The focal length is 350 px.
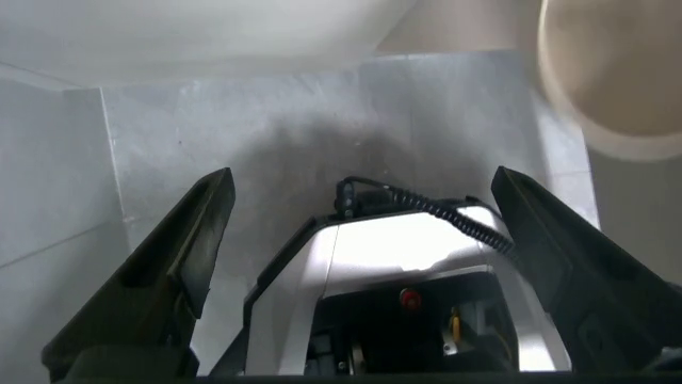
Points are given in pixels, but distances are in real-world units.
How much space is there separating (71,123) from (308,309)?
444 millimetres

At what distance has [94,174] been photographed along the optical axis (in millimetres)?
560

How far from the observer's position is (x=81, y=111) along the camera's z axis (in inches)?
20.91

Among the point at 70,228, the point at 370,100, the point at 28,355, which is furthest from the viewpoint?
the point at 370,100

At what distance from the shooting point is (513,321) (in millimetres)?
500

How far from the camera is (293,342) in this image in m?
0.47

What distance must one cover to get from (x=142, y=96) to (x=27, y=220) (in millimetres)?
256

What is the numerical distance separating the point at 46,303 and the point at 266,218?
33.4cm

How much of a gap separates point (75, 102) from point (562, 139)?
874mm

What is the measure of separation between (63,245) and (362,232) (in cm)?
42.0

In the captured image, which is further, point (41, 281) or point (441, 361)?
point (441, 361)

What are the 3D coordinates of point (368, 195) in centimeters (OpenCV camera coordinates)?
(4.1, -0.2, 50.0)

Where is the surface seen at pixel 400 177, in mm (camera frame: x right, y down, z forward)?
(116, -37, 666)

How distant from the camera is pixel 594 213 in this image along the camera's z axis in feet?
2.47

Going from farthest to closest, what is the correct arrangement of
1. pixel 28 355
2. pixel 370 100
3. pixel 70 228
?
pixel 370 100 → pixel 70 228 → pixel 28 355

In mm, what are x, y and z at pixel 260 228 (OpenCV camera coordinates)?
(-148, 60, 655)

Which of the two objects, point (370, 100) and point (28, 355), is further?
point (370, 100)

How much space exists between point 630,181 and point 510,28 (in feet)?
1.06

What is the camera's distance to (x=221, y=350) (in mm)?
691

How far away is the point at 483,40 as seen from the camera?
537mm

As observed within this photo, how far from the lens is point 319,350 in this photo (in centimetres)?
51.6

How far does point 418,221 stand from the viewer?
0.45 metres

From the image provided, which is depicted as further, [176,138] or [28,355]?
[176,138]
